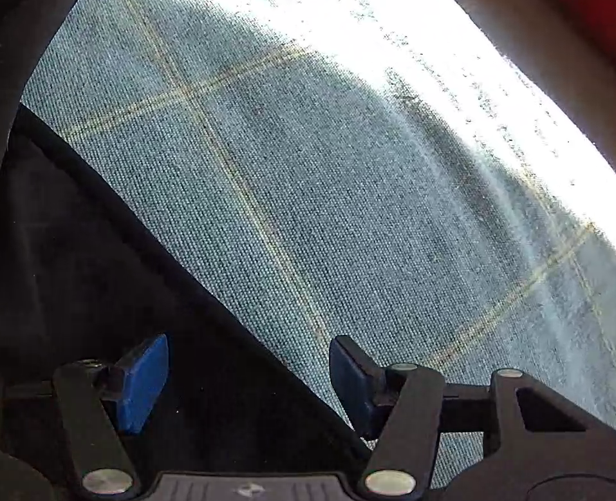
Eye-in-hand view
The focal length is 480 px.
The depth of the point at 254,247 is 181 mm.
Measured point to point, the point at 82,154 and the point at 159,187 are 35 mm apart.
The point at 0,233 has a depth from the camera of 132 mm.
The point at 235,62 has a depth from the camera of 210 mm.
Comparing the point at 259,181 and the point at 615,158, the more distant object is the point at 615,158.
From the viewpoint of this photo, the point at 159,187 is 179 mm away.
The point at 82,154 sits 174 mm from the camera.
